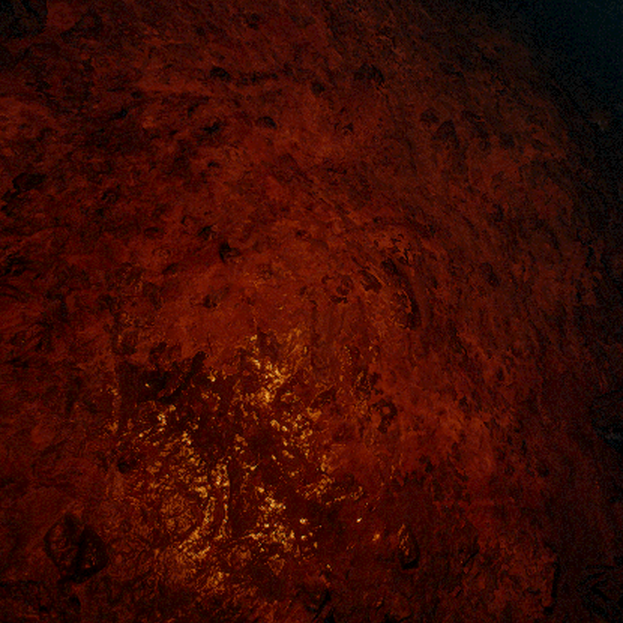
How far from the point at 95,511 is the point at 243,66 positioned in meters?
2.68

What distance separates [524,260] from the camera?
3464 mm

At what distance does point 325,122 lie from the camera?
3238mm

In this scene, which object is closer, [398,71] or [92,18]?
[92,18]

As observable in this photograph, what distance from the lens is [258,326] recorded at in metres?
2.24

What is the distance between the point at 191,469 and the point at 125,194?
131cm

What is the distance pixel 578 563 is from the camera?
244cm

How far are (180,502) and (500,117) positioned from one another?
360 cm

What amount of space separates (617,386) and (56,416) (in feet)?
11.3

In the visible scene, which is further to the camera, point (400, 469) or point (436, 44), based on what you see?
point (436, 44)

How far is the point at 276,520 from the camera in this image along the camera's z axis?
6.43 ft

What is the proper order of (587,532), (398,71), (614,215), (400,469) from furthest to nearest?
(614,215)
(398,71)
(587,532)
(400,469)

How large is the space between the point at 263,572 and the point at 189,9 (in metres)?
3.18

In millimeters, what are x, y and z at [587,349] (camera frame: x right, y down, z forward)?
(1960, 269, 3280)

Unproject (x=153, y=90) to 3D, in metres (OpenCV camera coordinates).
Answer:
(-0.85, -1.19, 2.74)

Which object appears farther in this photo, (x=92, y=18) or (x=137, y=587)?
(x=92, y=18)

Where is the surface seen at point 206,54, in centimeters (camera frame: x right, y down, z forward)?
(-62, -155, 303)

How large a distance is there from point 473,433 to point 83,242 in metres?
2.10

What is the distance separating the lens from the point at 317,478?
80.9 inches

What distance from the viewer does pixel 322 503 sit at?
203cm

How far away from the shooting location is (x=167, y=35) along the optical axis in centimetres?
293

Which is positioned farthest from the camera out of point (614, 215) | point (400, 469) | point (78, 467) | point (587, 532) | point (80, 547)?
point (614, 215)

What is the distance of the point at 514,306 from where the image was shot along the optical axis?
322cm
